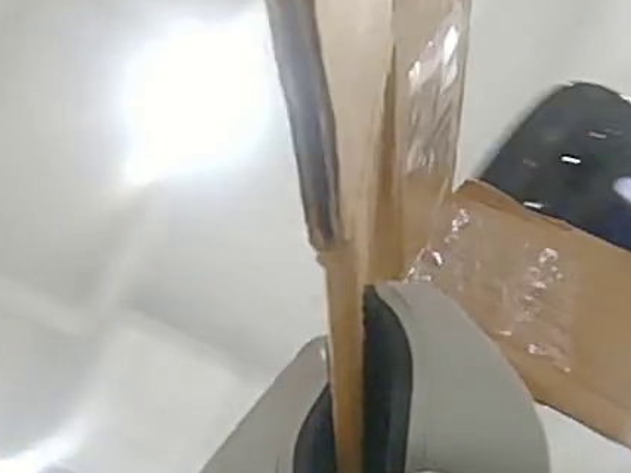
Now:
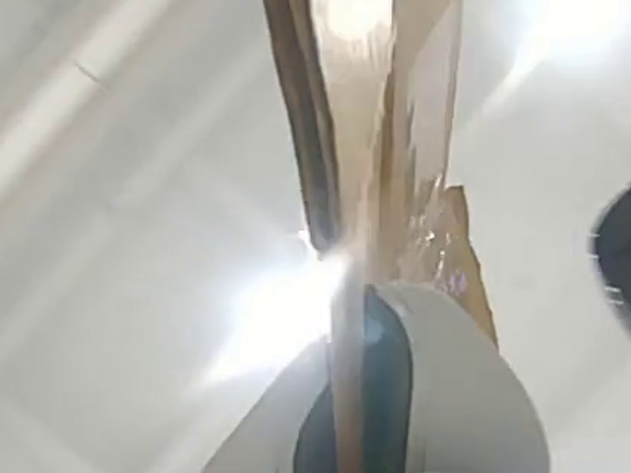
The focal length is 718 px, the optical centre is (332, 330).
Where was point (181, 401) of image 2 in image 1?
[110, 216]
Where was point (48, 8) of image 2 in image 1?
out of view
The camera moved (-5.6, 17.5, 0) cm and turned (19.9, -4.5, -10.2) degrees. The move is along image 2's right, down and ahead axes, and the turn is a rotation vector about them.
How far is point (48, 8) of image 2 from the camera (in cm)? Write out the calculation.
Match in image 1: out of view, so can't triangulate
Estimated depth: about 397.0 cm
